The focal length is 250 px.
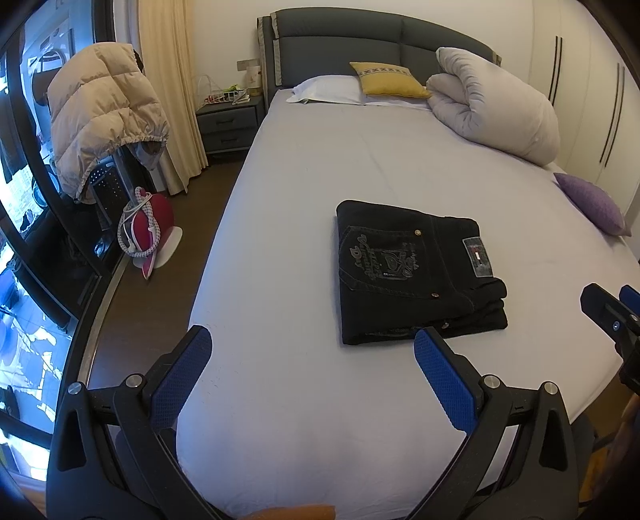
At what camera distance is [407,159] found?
21.17 inches

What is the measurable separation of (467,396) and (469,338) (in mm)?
204

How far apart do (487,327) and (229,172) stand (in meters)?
1.76

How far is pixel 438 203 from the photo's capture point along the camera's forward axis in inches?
15.94

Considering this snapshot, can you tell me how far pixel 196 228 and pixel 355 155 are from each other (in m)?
1.06

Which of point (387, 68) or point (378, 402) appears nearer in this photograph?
point (378, 402)

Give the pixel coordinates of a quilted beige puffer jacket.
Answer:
(104, 108)

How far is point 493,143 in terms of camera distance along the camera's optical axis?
72.5 cm

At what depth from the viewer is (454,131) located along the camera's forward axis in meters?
0.83

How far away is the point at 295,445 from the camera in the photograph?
159 millimetres

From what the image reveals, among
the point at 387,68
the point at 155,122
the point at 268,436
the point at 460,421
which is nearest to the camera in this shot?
the point at 460,421

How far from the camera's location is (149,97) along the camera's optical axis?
67.4 centimetres

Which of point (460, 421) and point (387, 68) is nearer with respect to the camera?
point (460, 421)

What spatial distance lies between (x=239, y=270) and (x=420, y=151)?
0.58m

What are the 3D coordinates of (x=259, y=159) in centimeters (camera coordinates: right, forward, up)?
(-12.3, 52.3, 23.2)

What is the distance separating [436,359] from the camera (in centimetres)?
8.7

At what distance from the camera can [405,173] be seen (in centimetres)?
47.9

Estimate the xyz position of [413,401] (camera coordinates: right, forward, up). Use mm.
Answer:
(89, 182, -125)
